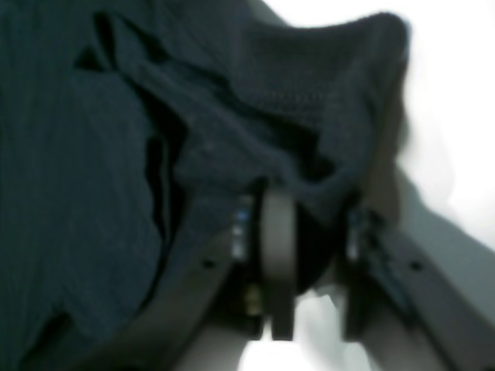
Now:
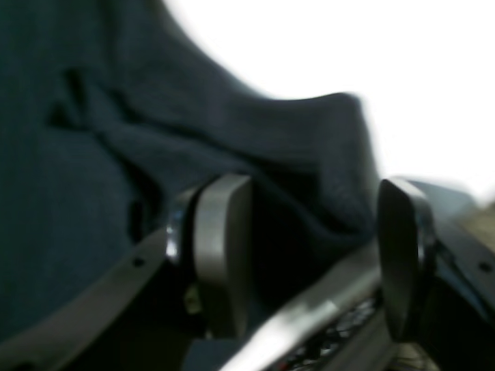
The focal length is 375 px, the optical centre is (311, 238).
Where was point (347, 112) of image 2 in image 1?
moved
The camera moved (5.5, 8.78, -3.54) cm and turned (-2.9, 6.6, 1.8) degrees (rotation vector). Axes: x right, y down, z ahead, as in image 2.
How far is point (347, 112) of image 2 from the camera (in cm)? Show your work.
Match in image 1: it moved, so can't triangulate
Estimated depth: about 11.2 cm
